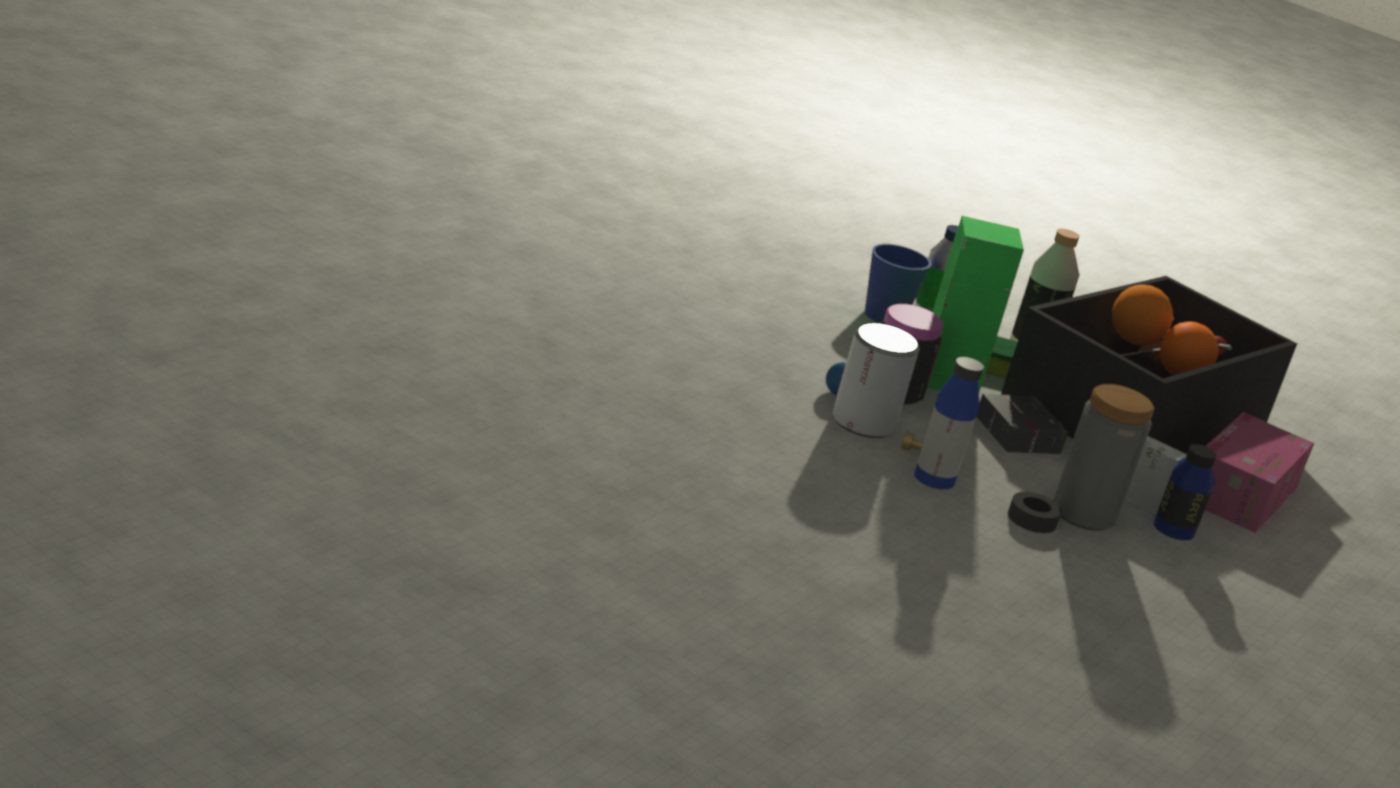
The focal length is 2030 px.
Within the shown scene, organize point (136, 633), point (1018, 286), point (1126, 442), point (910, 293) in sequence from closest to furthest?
point (136, 633)
point (1126, 442)
point (910, 293)
point (1018, 286)

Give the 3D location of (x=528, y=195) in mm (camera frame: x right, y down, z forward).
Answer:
(-228, -264, 2707)

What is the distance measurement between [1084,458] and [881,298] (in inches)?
18.75

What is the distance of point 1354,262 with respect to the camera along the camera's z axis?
10.596 feet

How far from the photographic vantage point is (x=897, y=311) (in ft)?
7.758

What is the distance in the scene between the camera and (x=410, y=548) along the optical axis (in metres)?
1.866

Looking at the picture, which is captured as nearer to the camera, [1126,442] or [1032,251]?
[1126,442]

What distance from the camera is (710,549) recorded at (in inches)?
78.12

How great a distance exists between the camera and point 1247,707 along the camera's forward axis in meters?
1.942

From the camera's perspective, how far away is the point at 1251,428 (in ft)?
7.806

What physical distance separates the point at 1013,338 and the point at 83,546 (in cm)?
127.7

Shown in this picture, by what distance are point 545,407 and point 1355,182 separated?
6.641 feet

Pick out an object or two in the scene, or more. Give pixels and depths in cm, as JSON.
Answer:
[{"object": "box", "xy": [975, 293], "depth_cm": 238.3}]

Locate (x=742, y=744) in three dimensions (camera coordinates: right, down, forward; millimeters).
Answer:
(36, 294, 1708)

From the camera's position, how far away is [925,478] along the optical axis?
2206 millimetres

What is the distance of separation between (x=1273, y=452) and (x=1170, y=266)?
73.6 centimetres

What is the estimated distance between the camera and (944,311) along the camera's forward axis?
2395mm

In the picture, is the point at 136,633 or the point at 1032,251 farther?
the point at 1032,251
